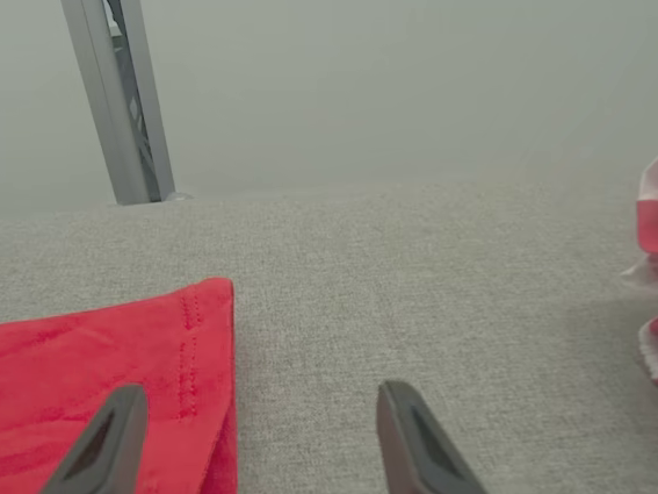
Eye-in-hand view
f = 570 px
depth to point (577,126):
0.68 metres
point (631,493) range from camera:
0.15 metres
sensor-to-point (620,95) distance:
0.67 metres
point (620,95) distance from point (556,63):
0.08 metres
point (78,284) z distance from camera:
0.24 metres
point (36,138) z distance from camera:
0.59 metres
